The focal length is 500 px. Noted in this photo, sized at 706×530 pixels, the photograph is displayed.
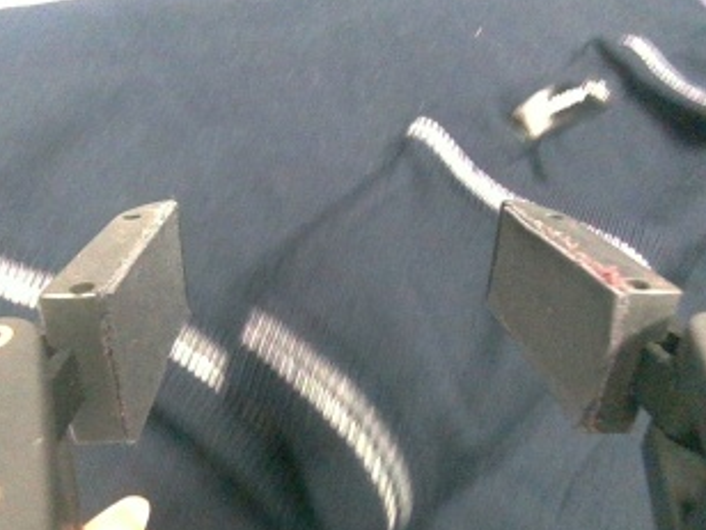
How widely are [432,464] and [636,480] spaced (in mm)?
65

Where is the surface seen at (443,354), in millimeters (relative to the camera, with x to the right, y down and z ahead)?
(29, 29, 162)

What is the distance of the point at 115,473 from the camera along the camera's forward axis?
4.65 inches

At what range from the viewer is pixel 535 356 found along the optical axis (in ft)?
0.323

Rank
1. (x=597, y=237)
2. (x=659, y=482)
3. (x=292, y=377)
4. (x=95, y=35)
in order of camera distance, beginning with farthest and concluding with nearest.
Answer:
(x=95, y=35)
(x=292, y=377)
(x=597, y=237)
(x=659, y=482)

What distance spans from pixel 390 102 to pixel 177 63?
0.295 feet

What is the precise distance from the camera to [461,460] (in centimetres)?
14.5

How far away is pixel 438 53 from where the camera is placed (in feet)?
0.800

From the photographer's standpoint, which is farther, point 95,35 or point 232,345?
point 95,35

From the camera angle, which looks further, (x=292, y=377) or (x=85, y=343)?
(x=292, y=377)

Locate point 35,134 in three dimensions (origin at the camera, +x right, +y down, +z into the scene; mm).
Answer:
(-109, -45, 162)

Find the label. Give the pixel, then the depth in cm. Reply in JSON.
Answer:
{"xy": [562, 104], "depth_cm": 24.6}

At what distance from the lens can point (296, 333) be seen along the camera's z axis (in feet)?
0.496

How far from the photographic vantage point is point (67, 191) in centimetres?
15.4

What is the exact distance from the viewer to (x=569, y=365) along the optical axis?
0.291ft

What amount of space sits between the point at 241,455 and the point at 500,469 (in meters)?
0.075

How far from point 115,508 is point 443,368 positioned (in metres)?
0.099

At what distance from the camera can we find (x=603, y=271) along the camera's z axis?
84 mm
